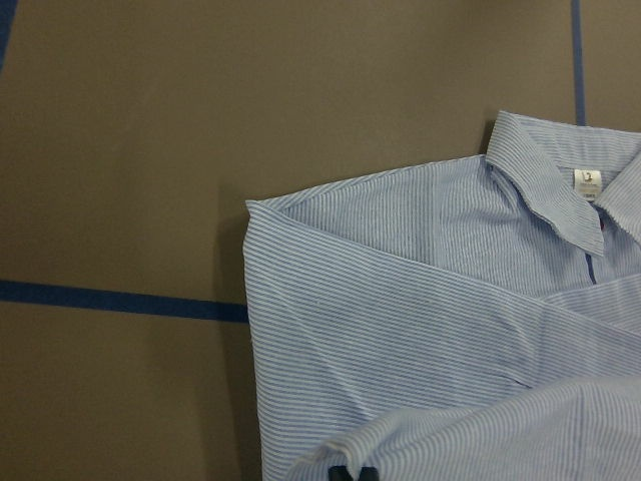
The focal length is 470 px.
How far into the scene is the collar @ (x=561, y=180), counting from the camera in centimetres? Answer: It's about 34.6 cm away.
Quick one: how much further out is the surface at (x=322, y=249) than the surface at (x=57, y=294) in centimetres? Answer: Approximately 3.9 cm.
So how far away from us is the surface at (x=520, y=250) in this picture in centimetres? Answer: Its depth is about 32.6 cm.
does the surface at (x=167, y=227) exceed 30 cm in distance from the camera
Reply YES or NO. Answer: NO.
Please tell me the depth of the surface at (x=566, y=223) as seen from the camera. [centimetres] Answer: 33.7 cm from the camera.
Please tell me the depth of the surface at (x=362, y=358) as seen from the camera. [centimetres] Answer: Estimated at 27.0 cm.
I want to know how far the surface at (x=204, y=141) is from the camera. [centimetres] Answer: Maybe 26.7 cm.
